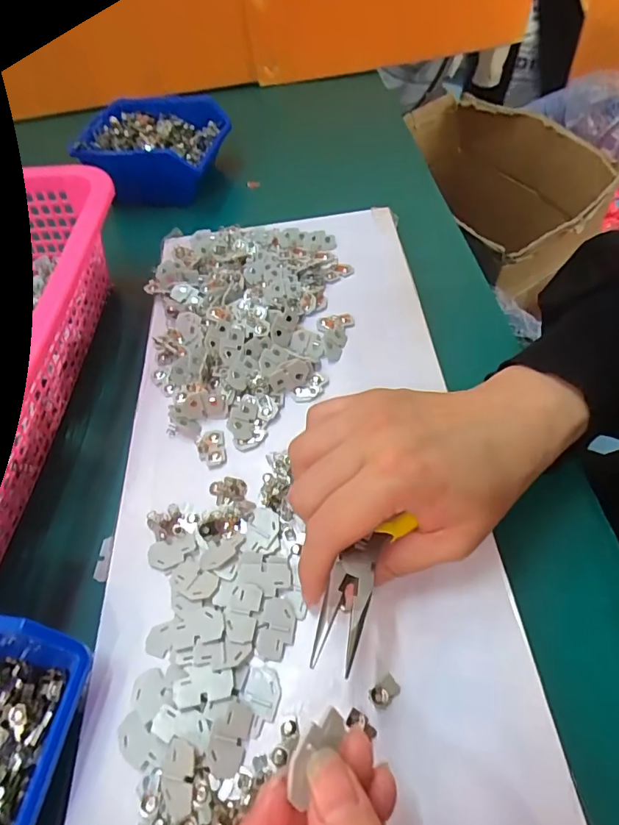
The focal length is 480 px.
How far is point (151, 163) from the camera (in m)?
0.47
